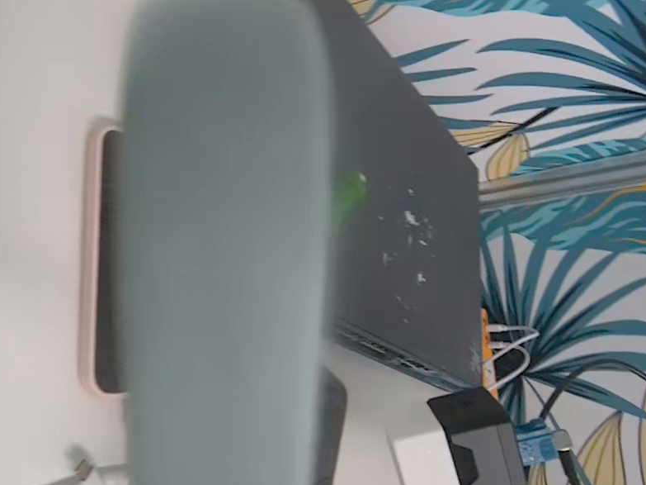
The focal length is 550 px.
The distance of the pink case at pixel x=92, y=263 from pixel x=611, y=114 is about 734 millimetres.
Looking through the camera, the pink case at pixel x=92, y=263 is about 301 millimetres away.
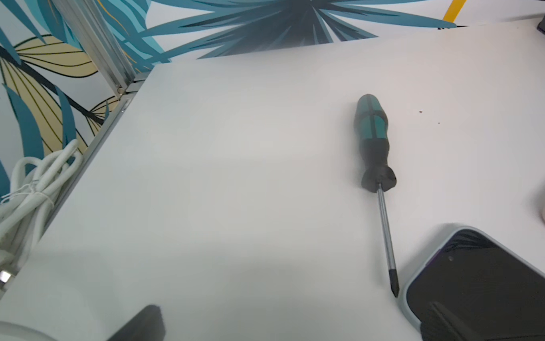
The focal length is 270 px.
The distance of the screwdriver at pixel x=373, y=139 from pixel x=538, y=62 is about 239 millimetres.
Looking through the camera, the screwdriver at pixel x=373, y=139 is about 214 millimetres away.
